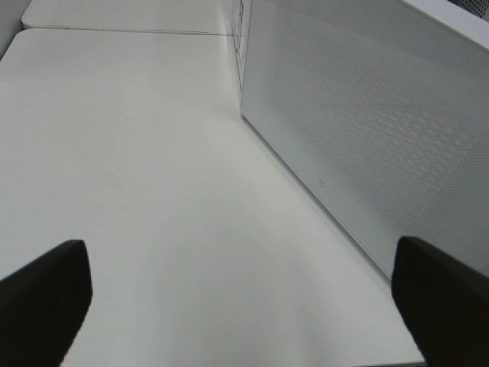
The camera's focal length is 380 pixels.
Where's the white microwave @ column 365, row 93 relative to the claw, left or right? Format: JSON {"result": "right"}
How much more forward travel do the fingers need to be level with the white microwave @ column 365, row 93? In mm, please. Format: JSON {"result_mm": 219}
